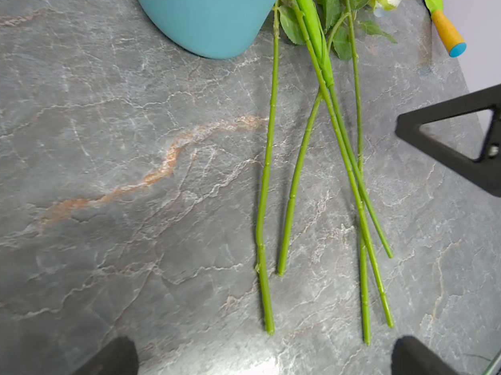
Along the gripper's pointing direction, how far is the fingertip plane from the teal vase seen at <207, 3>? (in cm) 14.1 cm
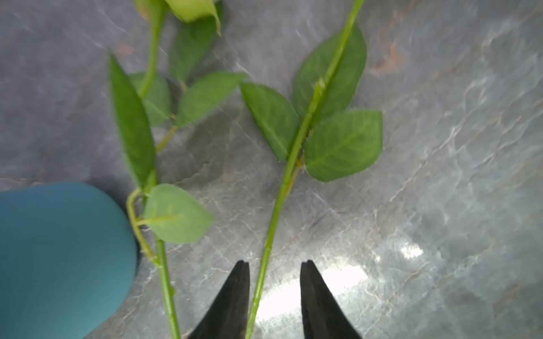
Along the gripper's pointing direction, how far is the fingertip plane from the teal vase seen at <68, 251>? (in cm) 0.6 cm
